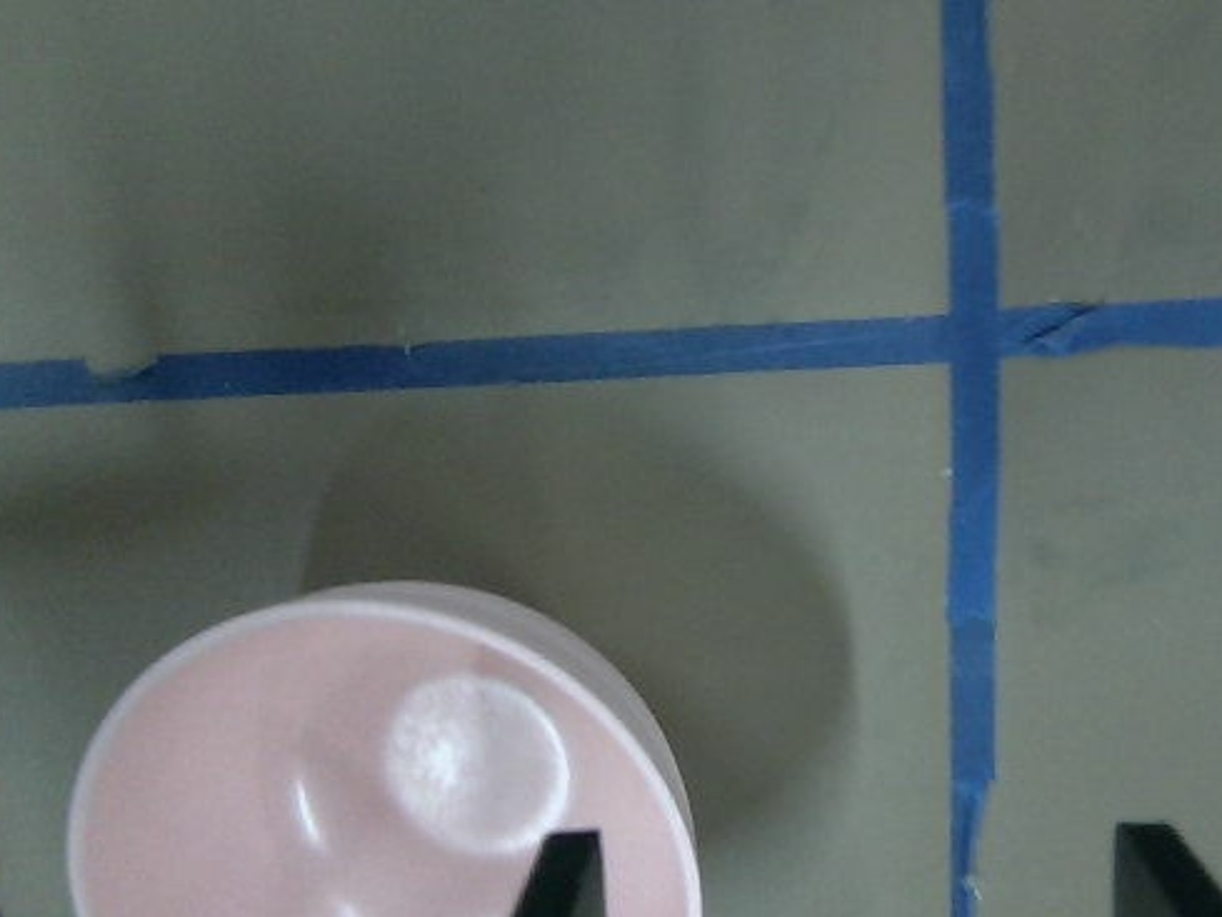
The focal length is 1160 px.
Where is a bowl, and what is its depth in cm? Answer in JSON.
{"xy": [376, 838], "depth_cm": 26.2}
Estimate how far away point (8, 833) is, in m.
0.276
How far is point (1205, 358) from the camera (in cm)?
23.2
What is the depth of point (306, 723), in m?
0.254
